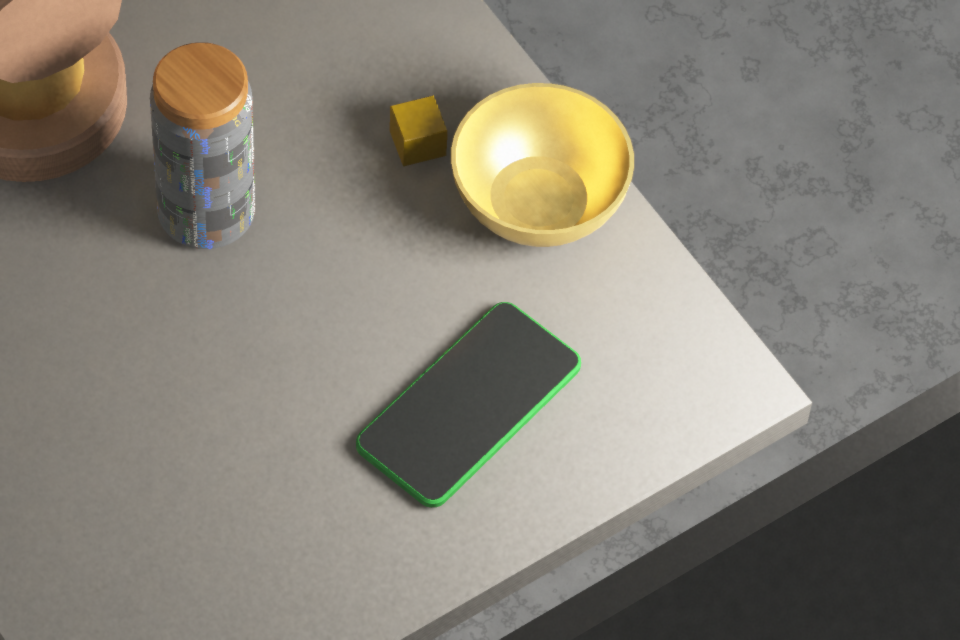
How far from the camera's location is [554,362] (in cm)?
223.9

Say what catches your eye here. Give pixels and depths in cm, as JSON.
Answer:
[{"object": "jar", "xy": [203, 145], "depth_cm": 217.6}, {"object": "bowl", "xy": [542, 163], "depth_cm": 232.4}]

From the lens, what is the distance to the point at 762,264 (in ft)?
10.692

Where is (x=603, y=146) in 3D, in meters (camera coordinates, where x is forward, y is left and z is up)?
(2.307, -0.081, 0.114)

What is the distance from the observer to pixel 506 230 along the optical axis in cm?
224.6

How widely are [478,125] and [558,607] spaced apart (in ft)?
1.900

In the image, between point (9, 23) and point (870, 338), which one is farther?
point (870, 338)

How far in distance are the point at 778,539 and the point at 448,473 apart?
0.387m

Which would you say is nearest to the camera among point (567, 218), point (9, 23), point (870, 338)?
point (9, 23)

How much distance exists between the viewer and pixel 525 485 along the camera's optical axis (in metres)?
2.200

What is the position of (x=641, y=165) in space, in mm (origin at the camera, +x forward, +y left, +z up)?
(3312, -153, 146)

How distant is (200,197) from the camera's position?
222.5 centimetres

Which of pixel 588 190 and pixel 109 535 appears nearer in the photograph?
pixel 109 535

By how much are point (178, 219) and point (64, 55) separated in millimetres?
129

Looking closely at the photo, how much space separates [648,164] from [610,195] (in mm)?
1025

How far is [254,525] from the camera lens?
217.7 cm

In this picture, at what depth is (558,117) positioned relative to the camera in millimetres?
2317

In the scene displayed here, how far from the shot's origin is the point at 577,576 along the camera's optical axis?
10.098ft
